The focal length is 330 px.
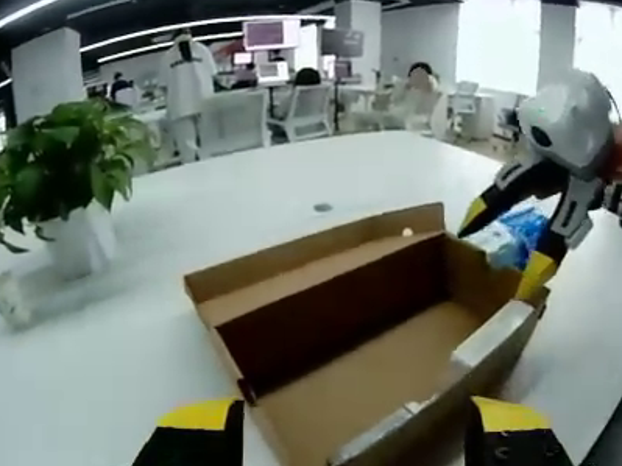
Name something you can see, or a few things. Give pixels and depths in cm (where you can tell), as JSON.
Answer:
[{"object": "round white table", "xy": [21, 399]}, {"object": "potted plant", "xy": [60, 183]}, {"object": "blue-and-white packet", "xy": [515, 236], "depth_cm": 41.5}]

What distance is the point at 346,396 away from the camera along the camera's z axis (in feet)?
0.94

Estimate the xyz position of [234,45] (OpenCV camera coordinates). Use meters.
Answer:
(-1.672, -3.917, 6.017)

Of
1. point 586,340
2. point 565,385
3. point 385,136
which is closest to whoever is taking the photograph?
point 565,385

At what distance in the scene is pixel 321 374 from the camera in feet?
1.02

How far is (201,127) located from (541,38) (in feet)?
16.11

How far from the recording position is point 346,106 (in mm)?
4313

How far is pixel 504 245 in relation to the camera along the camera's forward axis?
393 millimetres

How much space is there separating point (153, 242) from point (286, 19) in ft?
10.97

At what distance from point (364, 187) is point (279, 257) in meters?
0.38

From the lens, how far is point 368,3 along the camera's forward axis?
5448 mm

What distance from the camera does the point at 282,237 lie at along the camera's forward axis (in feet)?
1.87

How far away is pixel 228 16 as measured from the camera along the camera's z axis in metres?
5.69

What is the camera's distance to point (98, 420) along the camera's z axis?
26.0cm

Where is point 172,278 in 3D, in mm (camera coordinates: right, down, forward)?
(-219, 66, 484)

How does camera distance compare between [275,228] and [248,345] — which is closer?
[248,345]

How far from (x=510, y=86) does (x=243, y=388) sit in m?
5.59

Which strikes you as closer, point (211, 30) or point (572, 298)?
point (572, 298)
